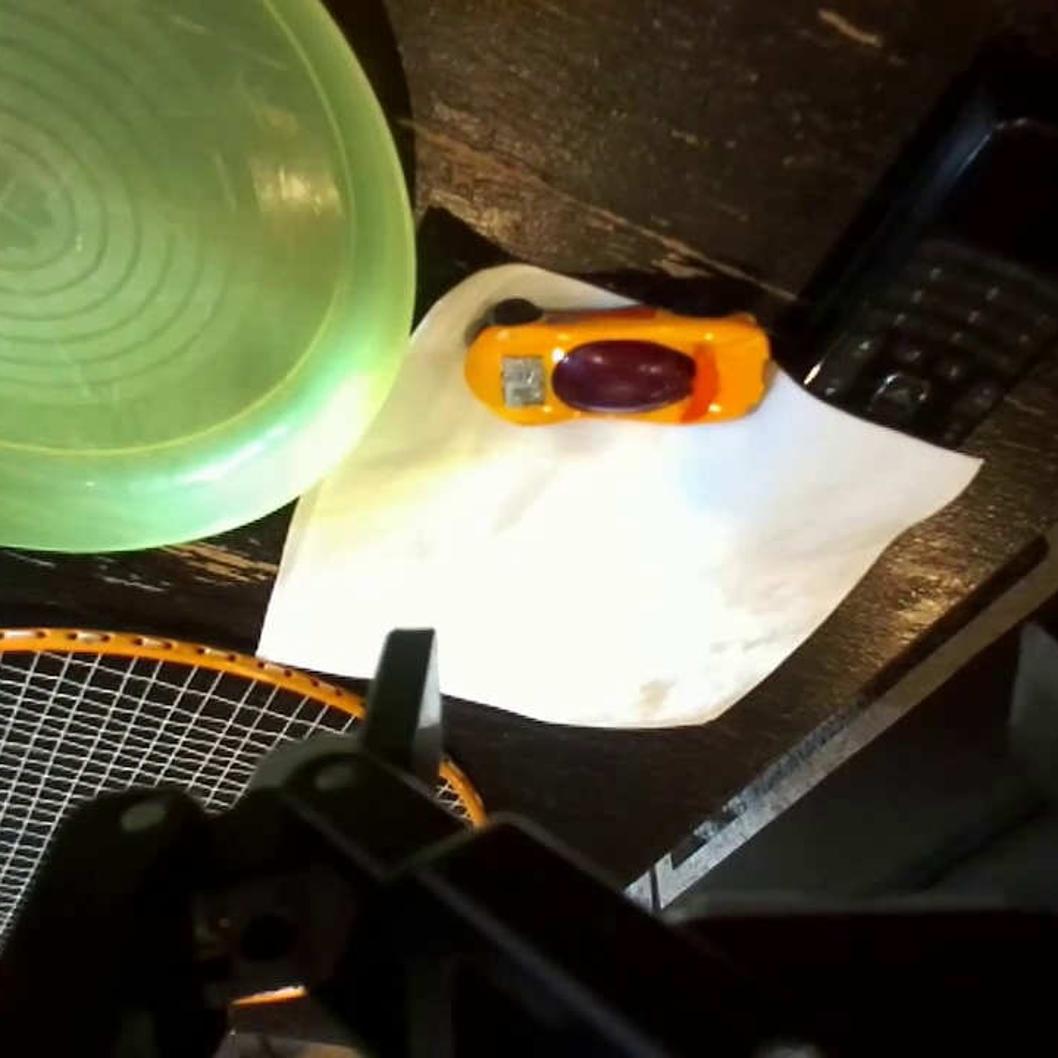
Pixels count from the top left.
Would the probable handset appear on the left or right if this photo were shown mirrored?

left

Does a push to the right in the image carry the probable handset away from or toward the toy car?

away from

